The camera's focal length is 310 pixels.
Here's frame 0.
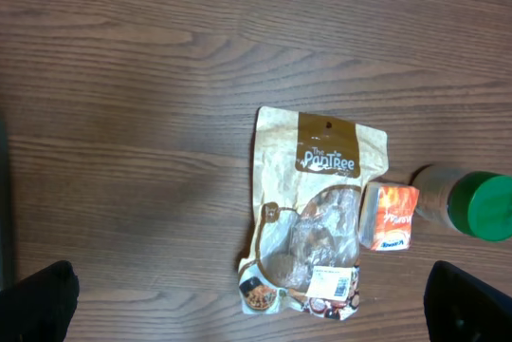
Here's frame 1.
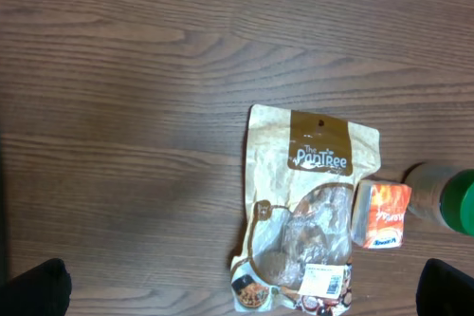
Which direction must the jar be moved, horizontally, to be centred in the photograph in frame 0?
Left

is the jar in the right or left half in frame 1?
Right

